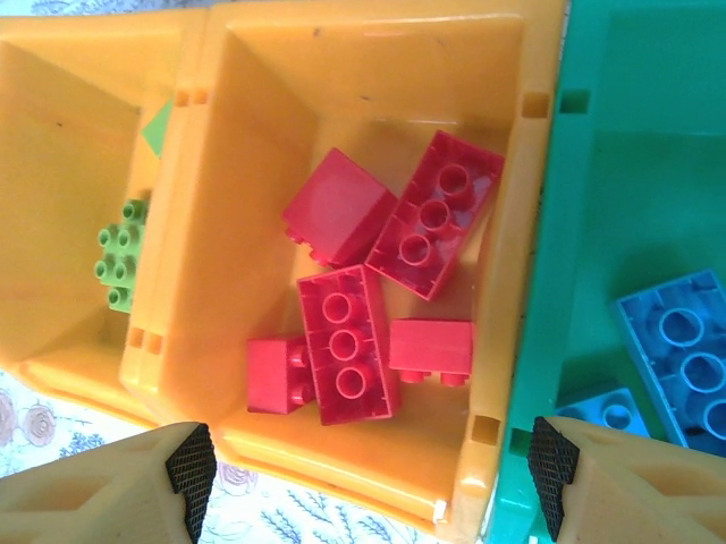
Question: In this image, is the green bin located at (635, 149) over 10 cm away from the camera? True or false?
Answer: True

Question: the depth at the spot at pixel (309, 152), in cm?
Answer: 22.1

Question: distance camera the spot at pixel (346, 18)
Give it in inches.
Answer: 5.5

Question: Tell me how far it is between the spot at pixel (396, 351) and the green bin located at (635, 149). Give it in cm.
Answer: 12.6

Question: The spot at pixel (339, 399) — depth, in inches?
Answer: 7.4

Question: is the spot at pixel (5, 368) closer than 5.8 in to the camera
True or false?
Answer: False

